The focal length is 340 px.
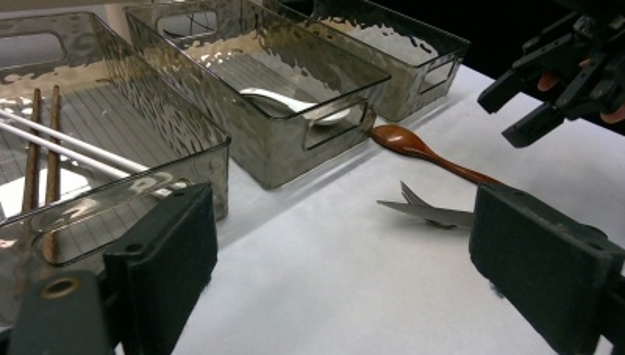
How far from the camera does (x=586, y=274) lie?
61 millimetres

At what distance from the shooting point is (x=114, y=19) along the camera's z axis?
15.08 inches

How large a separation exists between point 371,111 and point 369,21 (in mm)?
269

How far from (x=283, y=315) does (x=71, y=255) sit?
0.148 meters

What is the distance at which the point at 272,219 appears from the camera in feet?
0.916

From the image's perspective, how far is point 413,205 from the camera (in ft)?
0.950

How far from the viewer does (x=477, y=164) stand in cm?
37.9

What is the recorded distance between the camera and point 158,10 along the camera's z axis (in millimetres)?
390

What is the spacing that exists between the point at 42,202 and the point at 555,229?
31.1cm

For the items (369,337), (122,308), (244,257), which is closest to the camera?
(122,308)

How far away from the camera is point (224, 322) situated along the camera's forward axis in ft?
0.697

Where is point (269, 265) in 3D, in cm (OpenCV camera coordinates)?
(-3.1, 6.4, 24.8)

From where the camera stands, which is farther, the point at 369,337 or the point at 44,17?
the point at 44,17

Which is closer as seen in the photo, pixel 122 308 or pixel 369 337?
pixel 122 308

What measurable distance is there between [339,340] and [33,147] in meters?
0.290

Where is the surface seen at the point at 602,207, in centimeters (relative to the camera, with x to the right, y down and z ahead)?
(31.1, 3.2, 35.6)

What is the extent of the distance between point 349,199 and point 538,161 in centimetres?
25.9

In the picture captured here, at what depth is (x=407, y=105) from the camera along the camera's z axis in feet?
1.323

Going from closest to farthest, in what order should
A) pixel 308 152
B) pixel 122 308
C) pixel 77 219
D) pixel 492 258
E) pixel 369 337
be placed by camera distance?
pixel 122 308, pixel 492 258, pixel 77 219, pixel 369 337, pixel 308 152

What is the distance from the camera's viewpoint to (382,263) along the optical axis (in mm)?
263

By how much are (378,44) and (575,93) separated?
344mm

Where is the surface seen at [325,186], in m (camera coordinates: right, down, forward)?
(0.013, 0.009, 0.316)

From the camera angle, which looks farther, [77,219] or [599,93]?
[599,93]
